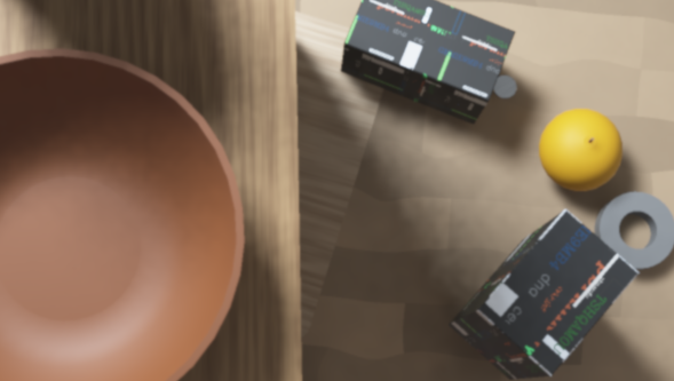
### From where this photo was taken, how far away is the bowl at (49, 240)? Reply in plain English.
48.8 cm, roughly.

### how far is pixel (85, 169) from the box at (544, 299) in real life
Reply in plain English.
It's about 41.9 cm.

### please estimate depth for the box at (544, 299)
Reply in plain English.
82.0 cm, roughly.

### Give me the range from the camera to pixel (85, 169). Reply in plain English.
Roughly 49.3 cm.

### What is the true 3D distance from the bowl at (49, 240) to pixel (473, 331)? Reply in plain English.
Around 48.3 cm, point to point.

### Along the viewing direction, how far away is pixel (445, 100)? Reply in plain English.
The depth is 97.3 cm.

### Pixel (279, 70) or pixel (380, 296), which one's closer? Reply in plain English.
That would be pixel (279, 70).

### Pixel (492, 339) closer than pixel (303, 49)? Answer yes or no.
yes

